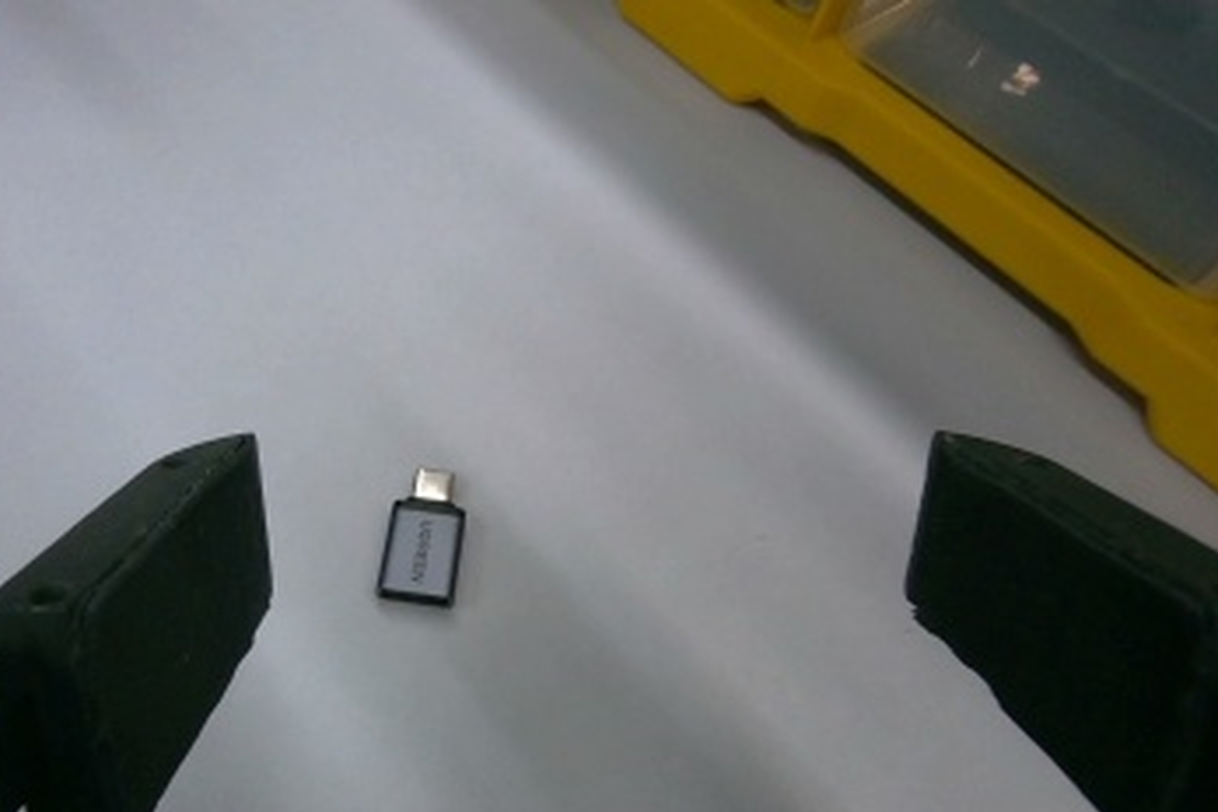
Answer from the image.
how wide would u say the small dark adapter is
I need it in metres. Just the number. 0.014
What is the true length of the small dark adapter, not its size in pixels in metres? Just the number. 0.026
